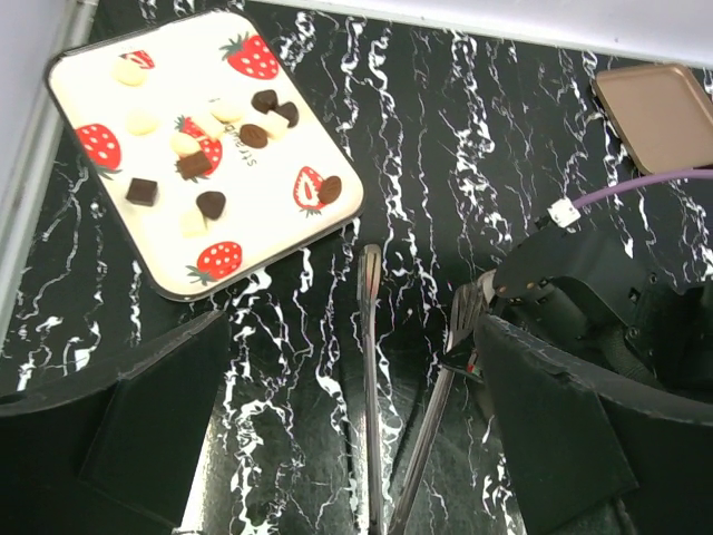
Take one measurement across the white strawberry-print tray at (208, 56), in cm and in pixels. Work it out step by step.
Real size ≈ 25.9 cm
Opposite edges: (106, 191), (298, 89)
Size in the image = √((298 - 106)² + (191 - 89)²) = 217 px
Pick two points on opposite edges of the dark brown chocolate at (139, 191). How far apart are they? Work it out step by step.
Real size ≈ 2.9 cm
Opposite edges: (128, 189), (156, 195)
Size in the image = √((156 - 128)² + (195 - 189)²) = 29 px
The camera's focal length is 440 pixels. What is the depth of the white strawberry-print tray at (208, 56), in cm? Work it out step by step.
Depth = focal length · real size / size in the image = 440 · 25.9 / 217 = 52.5 cm
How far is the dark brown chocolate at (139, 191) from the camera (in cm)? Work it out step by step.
Depth = focal length · real size / size in the image = 440 · 2.9 / 29 = 44.0 cm
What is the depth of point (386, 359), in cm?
47.2
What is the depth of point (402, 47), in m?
0.63
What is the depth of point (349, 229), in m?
0.52
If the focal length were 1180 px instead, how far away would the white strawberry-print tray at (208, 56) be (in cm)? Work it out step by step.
Depth = focal length · real size / size in the image = 1180 · 25.9 / 217 = 140.8 cm
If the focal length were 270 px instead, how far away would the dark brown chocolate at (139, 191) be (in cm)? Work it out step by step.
Depth = focal length · real size / size in the image = 270 · 2.9 / 29 = 27.0 cm
